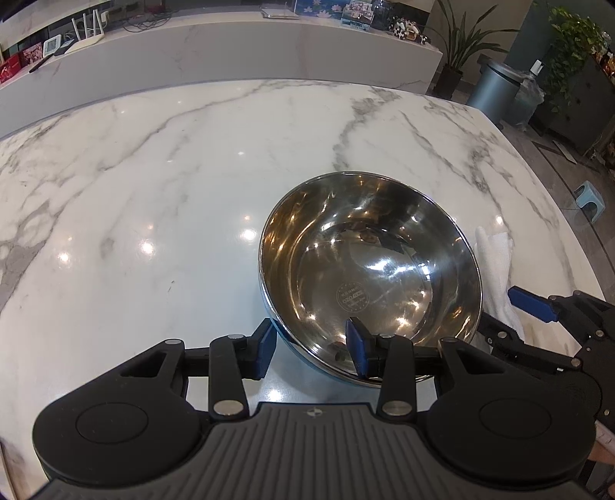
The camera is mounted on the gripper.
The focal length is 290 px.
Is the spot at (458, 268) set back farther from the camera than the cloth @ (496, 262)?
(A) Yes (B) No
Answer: (B)
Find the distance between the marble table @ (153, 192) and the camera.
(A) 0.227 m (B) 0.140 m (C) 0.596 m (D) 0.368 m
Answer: (A)
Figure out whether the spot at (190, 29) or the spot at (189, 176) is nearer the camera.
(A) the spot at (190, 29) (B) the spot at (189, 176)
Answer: (B)
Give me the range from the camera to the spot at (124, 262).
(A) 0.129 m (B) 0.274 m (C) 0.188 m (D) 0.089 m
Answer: (C)
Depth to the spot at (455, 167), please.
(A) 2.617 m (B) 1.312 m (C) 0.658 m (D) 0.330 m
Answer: (D)
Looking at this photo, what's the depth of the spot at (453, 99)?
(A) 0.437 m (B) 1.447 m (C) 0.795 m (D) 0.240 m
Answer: (B)
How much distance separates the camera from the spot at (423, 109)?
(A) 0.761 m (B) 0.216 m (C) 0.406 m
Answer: (C)
